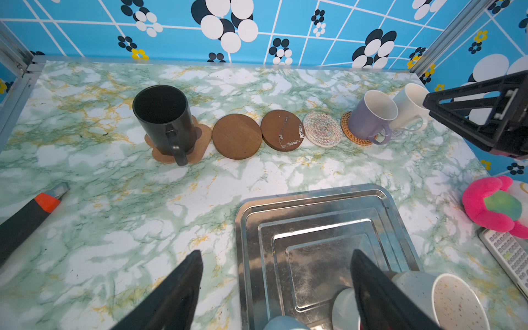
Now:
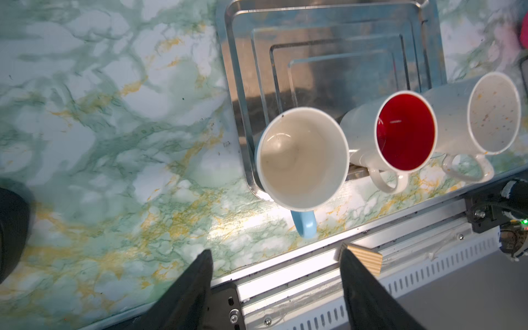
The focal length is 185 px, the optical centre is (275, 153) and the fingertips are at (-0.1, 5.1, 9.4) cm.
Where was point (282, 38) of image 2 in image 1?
[281, 229]
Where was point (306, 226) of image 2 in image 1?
out of view
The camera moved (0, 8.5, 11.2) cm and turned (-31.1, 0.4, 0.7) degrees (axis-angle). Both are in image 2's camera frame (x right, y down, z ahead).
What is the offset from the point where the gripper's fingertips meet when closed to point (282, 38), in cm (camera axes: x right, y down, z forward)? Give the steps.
Same point in image 1: (281, 229)
Lens distortion: small, but non-square pixels can throw off triangulation
Depth ≈ 25.7 cm
Right of the camera ≈ 0.9 cm
Down from the camera ≈ -14.9 cm
From the fingertips = (right, down, depth) - fingertips = (0.9, -14.9, 25.7) - (-0.1, 5.1, 9.4) = (1.0, -20.0, 16.3) cm
Is that point where the fingertips would close? no
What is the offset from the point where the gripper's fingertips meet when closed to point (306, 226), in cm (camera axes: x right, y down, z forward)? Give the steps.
Same point in image 1: out of view, so can't triangulate
Depth ≈ 17.3 cm
Right of the camera ≈ 2.9 cm
Down from the camera ≈ 6.4 cm
From the fingertips = (right, down, depth) - fingertips = (2.9, 6.4, 17.3) - (-0.1, 5.1, 9.4) = (3.0, 1.3, 7.9) cm
Is that point where the fingertips would close? no
